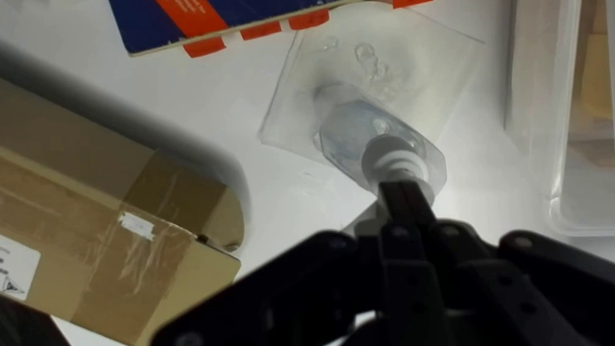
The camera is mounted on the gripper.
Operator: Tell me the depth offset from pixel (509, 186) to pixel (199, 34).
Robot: -8.3 cm
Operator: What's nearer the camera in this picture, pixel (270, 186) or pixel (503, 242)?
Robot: Pixel (503, 242)
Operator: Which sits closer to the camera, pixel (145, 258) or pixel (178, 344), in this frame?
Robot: Pixel (178, 344)
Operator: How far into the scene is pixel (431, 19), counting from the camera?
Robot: 30.5 cm
